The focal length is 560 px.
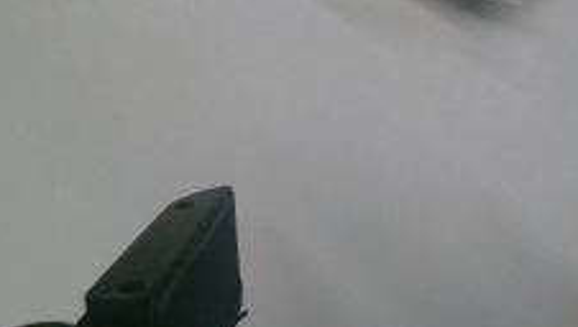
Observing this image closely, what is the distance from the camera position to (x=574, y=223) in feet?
0.506

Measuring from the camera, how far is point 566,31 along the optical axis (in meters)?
0.201

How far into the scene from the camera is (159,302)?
0.069 meters

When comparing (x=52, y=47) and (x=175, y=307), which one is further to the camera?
(x=52, y=47)

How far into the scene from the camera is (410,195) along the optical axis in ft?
0.546

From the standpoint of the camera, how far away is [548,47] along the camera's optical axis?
0.645ft

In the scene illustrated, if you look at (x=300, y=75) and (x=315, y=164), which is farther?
(x=300, y=75)

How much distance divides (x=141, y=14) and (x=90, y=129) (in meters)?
0.059

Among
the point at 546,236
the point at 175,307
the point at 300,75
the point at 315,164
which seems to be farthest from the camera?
the point at 300,75

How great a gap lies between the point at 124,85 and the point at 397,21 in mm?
103

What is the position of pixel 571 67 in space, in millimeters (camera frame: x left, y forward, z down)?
(-102, 190, -35)

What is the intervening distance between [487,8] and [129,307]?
191mm

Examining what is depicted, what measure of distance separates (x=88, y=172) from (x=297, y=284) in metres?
0.079

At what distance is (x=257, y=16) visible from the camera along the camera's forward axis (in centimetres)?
22.2

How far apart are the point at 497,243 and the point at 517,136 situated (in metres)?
0.041

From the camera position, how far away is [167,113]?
0.197 metres

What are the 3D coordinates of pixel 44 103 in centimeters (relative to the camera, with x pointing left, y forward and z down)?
(8.3, 20.7, -2.1)

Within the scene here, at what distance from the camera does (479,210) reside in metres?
0.160

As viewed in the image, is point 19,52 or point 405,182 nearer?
point 405,182

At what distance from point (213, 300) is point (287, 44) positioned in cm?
14.2

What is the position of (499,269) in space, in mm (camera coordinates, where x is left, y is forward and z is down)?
(-59, 149, 30)

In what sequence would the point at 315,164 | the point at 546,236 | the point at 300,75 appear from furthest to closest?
the point at 300,75, the point at 315,164, the point at 546,236

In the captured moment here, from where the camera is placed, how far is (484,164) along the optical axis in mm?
170
